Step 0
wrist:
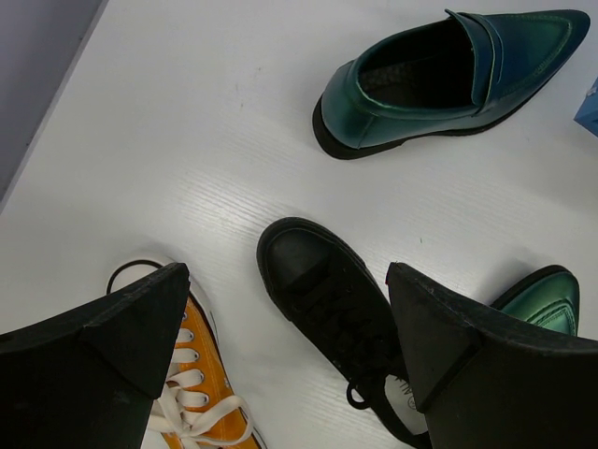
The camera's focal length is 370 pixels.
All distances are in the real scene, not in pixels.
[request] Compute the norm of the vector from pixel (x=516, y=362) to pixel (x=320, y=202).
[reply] It's about 313 mm.
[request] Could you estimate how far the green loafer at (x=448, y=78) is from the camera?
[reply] Its depth is about 337 mm.
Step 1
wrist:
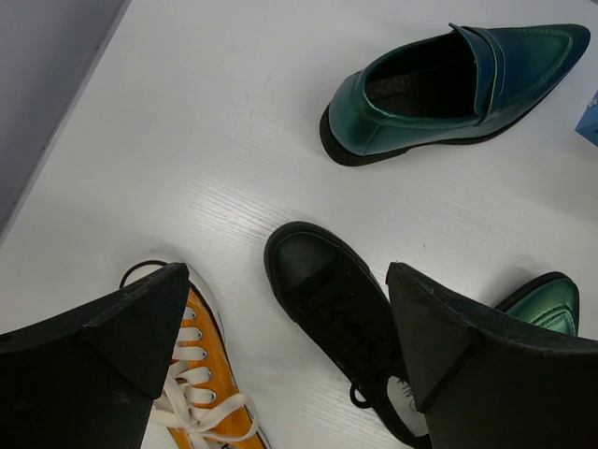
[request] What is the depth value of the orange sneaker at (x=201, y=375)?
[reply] I'd estimate 292 mm.
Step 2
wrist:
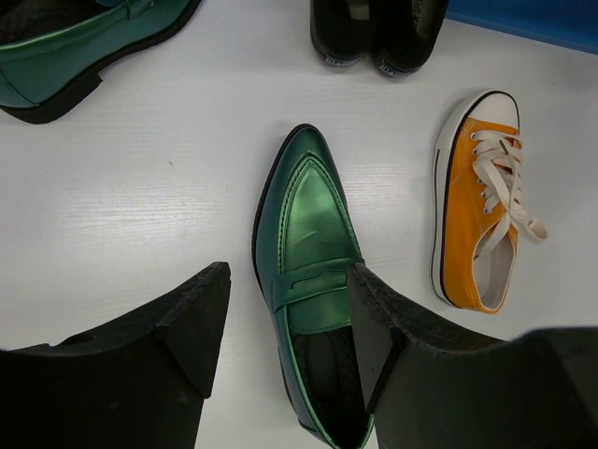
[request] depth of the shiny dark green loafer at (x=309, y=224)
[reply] Maybe 344 mm.
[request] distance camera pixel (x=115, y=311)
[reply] Roughly 359 mm.
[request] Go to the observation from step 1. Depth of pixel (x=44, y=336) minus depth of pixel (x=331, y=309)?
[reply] Something like -246 mm.
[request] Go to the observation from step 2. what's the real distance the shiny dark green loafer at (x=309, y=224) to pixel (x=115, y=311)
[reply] They're about 210 mm apart.
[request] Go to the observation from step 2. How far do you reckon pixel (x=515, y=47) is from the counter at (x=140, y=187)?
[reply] They're about 477 mm apart.
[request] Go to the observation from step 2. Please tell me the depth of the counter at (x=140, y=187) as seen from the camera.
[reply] Approximately 365 mm.
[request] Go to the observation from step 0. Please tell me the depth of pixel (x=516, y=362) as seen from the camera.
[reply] About 61 mm.
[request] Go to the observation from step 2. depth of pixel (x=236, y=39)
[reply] About 385 mm from the camera.
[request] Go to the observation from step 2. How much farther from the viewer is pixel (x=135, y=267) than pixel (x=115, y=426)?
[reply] It's 298 mm farther away.
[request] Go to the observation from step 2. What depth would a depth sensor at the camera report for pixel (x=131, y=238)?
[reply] Looks like 363 mm.
